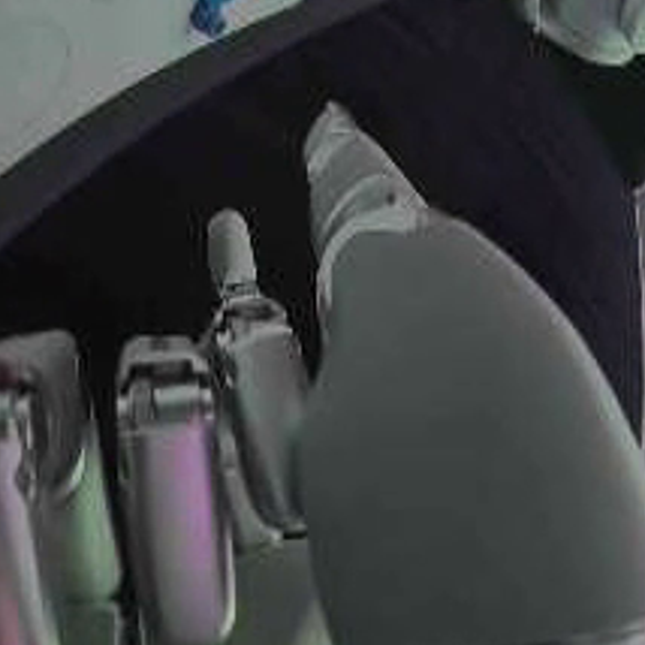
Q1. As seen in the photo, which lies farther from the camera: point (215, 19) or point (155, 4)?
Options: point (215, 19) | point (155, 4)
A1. point (215, 19)

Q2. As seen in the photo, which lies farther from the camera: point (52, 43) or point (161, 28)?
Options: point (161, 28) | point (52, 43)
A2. point (161, 28)

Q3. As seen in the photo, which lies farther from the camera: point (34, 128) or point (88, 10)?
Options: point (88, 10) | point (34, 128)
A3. point (34, 128)

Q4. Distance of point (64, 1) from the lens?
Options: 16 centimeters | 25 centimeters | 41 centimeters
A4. 16 centimeters

